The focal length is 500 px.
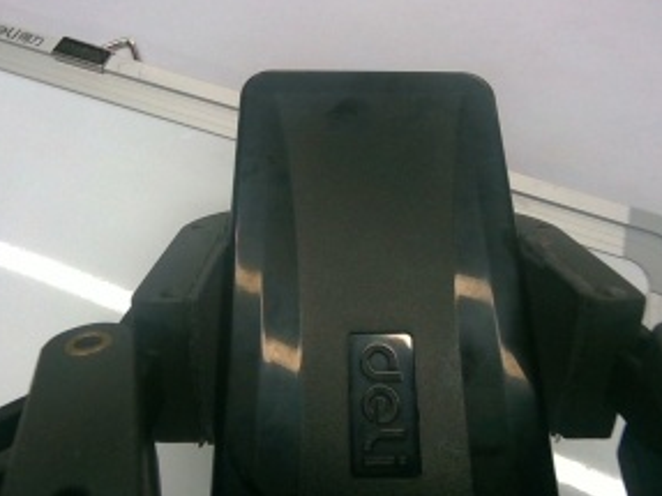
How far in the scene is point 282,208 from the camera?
0.090 m

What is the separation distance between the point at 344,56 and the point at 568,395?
0.147m

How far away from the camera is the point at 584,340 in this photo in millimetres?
71

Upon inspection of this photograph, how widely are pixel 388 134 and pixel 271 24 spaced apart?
118 millimetres

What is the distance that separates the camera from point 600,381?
7.4 cm

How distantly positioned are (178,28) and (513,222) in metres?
0.152

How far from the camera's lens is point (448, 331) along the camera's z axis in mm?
80

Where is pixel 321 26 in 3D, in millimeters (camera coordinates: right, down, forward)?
(-4, -84, 191)

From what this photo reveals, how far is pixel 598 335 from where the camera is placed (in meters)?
0.071

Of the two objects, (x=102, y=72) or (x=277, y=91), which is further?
(x=102, y=72)

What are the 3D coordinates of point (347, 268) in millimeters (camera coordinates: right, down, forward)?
(3, 3, 84)

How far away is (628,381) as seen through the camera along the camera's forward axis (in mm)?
70

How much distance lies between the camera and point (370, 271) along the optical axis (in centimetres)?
8.4

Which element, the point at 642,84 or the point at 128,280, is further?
the point at 642,84

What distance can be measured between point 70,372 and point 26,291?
3.21 inches

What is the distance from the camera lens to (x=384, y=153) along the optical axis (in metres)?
0.095

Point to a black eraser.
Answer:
(365, 282)

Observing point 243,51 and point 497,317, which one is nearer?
point 497,317
